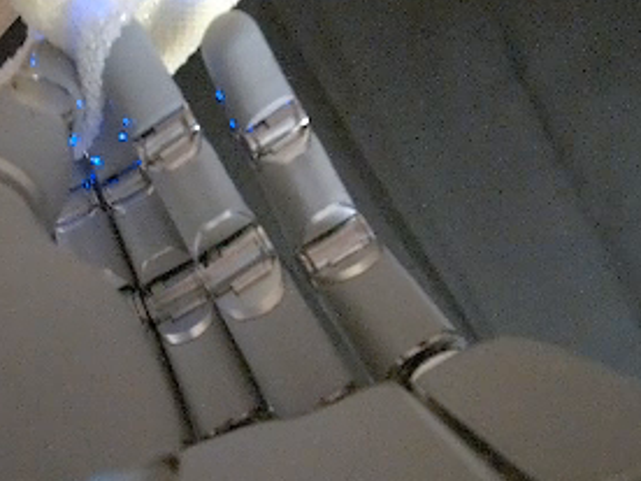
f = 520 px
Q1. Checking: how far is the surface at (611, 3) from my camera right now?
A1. approximately 40.2 centimeters

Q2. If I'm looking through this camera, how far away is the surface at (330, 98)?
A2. approximately 40.8 centimeters

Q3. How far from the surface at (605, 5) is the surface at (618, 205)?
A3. approximately 12.2 centimeters

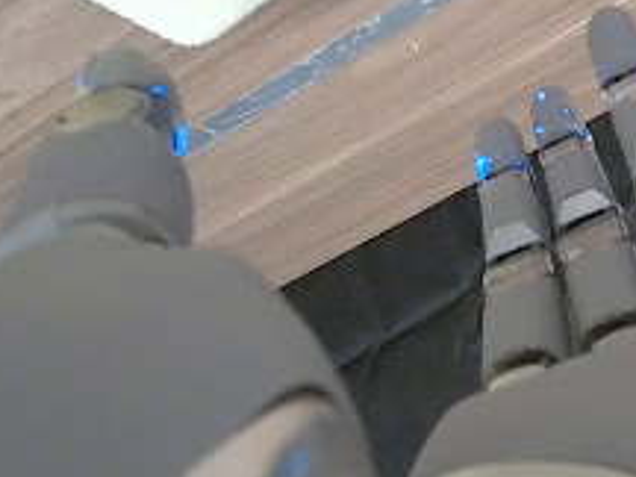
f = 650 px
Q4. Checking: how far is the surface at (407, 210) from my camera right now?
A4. approximately 52.9 centimeters

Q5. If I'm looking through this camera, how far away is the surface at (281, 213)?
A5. approximately 45.3 centimeters

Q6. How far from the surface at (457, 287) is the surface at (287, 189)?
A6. approximately 17.5 centimeters

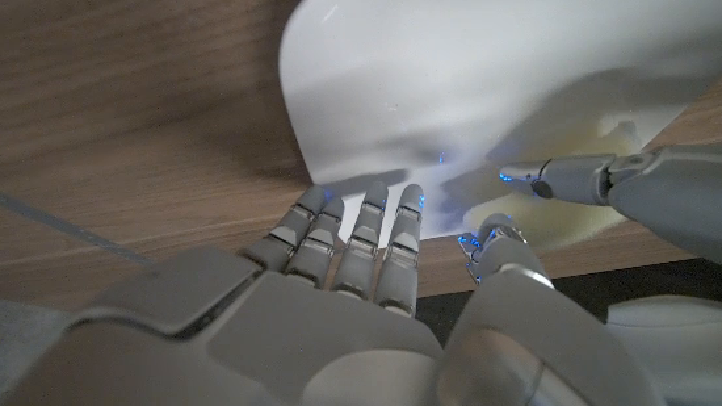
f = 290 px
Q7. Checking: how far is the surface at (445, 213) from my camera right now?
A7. approximately 25.1 centimeters

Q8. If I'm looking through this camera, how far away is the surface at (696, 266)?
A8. approximately 44.9 centimeters

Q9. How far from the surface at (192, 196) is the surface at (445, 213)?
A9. approximately 20.2 centimeters

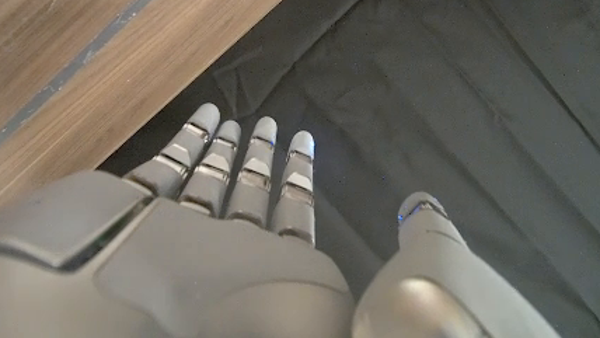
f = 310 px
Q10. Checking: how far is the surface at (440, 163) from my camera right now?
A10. approximately 54.9 centimeters

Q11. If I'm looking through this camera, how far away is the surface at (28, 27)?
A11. approximately 19.4 centimeters

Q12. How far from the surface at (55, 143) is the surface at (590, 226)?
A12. approximately 80.9 centimeters

